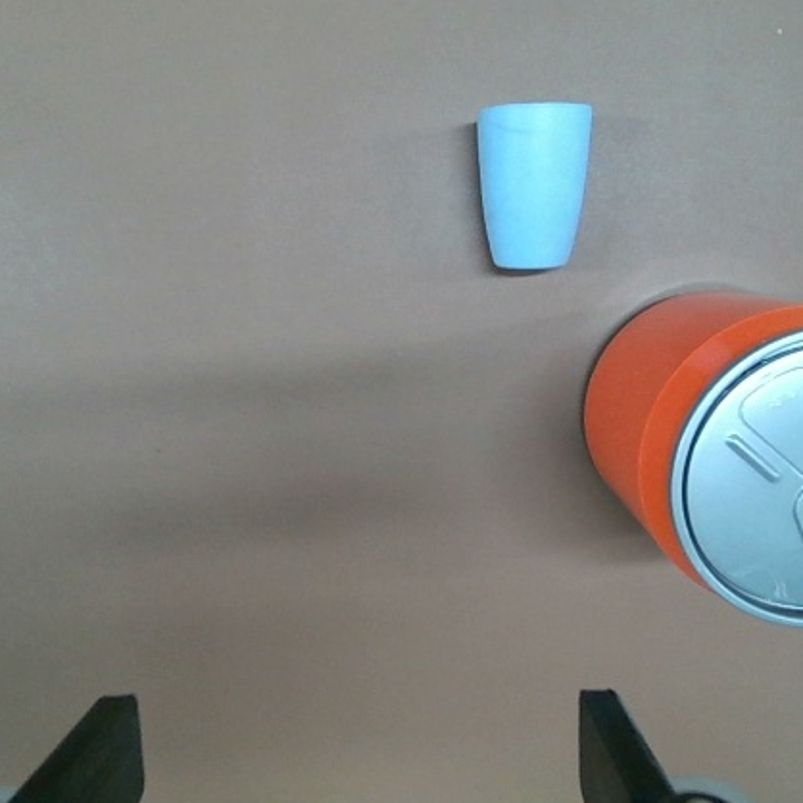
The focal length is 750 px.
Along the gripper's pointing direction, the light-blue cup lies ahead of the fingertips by 34 cm.
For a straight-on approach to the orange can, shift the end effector 21 cm to the right and 3 cm up.
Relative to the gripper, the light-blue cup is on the right.
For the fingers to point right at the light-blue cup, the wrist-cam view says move up.
